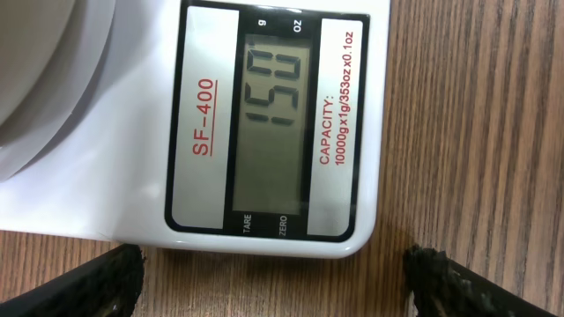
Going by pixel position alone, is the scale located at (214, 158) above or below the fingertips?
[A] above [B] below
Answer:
[A]
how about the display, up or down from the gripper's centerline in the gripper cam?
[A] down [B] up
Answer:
[B]
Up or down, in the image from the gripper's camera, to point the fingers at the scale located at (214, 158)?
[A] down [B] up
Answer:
[B]
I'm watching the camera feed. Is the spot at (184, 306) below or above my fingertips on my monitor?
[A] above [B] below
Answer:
[B]
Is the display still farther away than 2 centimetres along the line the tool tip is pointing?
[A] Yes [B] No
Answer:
[B]
